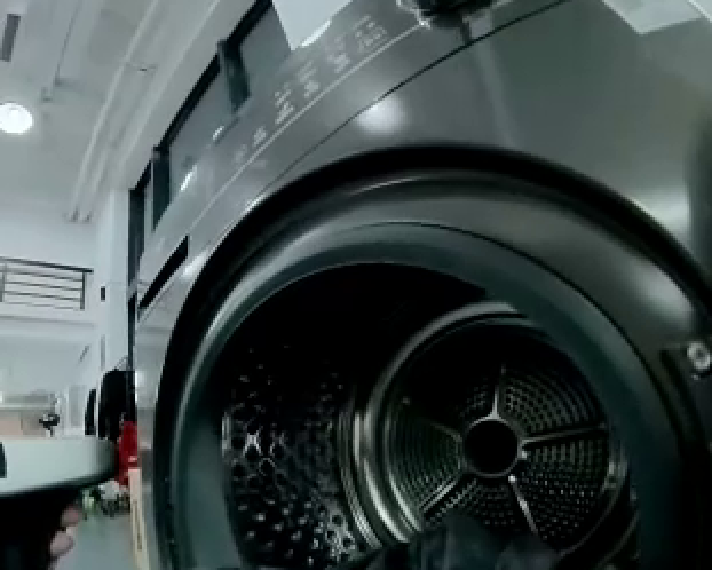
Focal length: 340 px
What's the spatial distance between the drum @ [548, 431] and the spot at [99, 507] in m? Roughly is fine. Digits only.
3.5

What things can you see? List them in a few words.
Front-loading laundry machine, metal drum, ceiling light, windows, railing

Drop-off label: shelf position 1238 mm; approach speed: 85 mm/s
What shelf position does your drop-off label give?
The drop-off label gives a shelf position of 1238 mm.

I'd like the distance from the camera to the spot at [99, 507]. In m, please. Roughly is fine. Digits only.
2.1

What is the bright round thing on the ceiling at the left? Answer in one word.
Light

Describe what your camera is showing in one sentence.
A dark front-loading laundry machine with an open round door and a perforated metal drum fills most of the view, in a bright room with a white ceiling.

Where along the depth axis is the drum @ [548, 431], counting from the camera in m? Roughly is fine. Digits only.
0.5

nearer the camera? the spot at [30, 351] or the spot at [330, 477]
spot at [330, 477]

